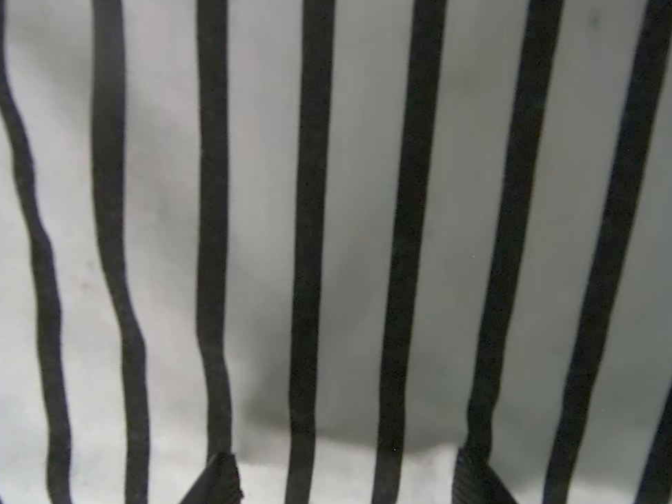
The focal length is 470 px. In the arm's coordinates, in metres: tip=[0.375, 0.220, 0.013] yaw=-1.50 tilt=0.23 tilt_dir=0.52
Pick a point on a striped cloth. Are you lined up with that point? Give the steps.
Striped cloth: pixel (341, 143)
Spot straight below the gripper: (341, 449)
Error right in the picture ≈ 0.000 m
Error up in the picture ≈ 0.063 m
Picture right, in the arm's axes = (cos(yaw), sin(yaw)) = (cos(-1.50), sin(-1.50)) = (0.071, -0.997)
Picture up, in the arm's axes = (-sin(yaw), cos(yaw)) = (0.997, 0.071)
Move = error right * picture right + error up * picture up = 0.000 * (0.071, -0.997) + 0.063 * (0.997, 0.071) = (0.063, 0.004) m
Goal = tip + move = (0.375, 0.220) + (0.063, 0.004) = (0.438, 0.224) m
Distance to move = sqrt(0.063^2 + 0.004^2) = 0.063 m
Lined up (within 0.02 m)? 0.063 >= 0.02, so no
